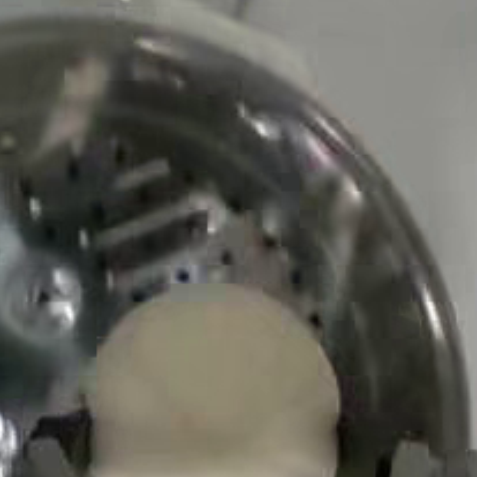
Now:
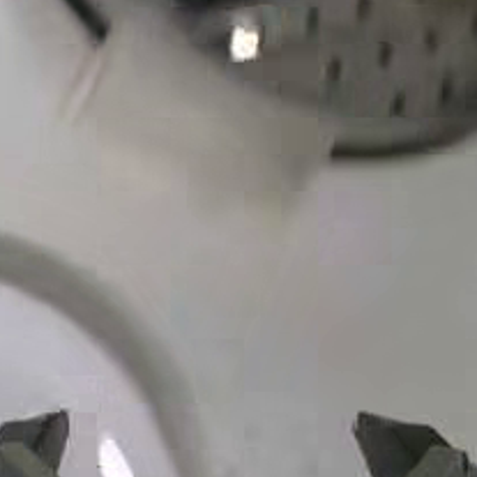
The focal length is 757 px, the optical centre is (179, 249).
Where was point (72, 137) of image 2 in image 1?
out of view
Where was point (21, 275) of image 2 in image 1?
out of view
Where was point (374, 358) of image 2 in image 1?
out of view
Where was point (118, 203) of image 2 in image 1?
out of view
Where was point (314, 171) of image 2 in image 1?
out of view
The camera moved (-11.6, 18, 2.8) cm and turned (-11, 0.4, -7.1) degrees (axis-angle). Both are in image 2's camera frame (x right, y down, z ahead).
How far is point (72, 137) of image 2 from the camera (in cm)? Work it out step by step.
In image 1: out of view, so can't triangulate
Estimated depth ≈ 43.9 cm
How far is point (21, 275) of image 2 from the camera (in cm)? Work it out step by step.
In image 1: out of view, so can't triangulate
Estimated depth ≈ 43.1 cm
